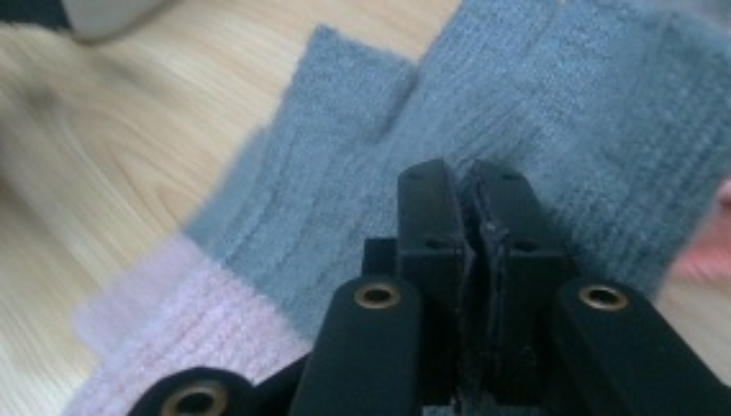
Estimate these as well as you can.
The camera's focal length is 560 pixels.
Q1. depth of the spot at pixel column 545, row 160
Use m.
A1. 0.112 metres

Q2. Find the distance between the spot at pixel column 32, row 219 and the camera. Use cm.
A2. 27.1 centimetres

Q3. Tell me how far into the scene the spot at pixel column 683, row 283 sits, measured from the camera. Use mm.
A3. 198 millimetres

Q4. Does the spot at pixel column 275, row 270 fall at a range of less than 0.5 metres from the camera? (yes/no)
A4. Yes

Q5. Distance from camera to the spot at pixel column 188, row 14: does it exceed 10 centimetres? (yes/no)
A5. Yes

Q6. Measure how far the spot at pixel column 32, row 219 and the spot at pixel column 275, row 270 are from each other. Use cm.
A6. 15.0 centimetres

